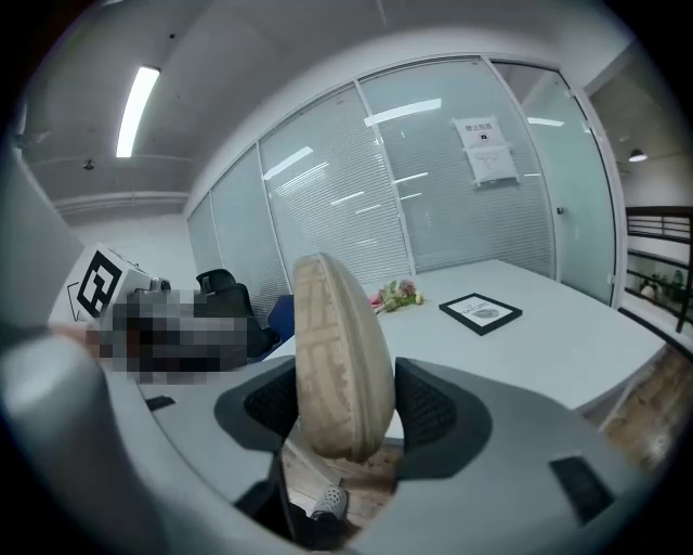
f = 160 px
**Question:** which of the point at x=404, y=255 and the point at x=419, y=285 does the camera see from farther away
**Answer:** The point at x=404, y=255

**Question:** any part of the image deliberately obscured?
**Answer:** yes, a pixelated patch on the left

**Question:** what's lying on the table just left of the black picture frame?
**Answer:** a bunch of flowers

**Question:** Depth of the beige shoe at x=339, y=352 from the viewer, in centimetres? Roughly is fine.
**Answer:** 7 centimeters

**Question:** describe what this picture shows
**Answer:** A fisheye view of a gripper holding a beige shoe in front of a white table with flowers and a framed picture, in an office with glass partitions.

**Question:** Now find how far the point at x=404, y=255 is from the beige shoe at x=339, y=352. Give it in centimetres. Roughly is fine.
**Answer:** 108 centimeters

